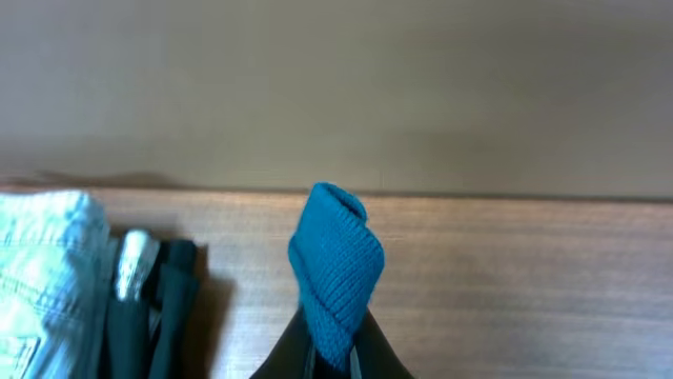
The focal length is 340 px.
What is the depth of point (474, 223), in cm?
29.6
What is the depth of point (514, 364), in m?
0.25
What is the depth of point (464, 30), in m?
0.14
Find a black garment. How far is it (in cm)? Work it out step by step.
Location: (141, 356)
Endpoints: (109, 304), (187, 315)
Span in pixels = sqrt((187 - 109)^2 + (315 - 304)^2) = 79 px
Physical span ≈ 5.5 cm
Depth = focal length * physical span / span in pixels = 340 * 5.5 / 79 = 23.7 cm
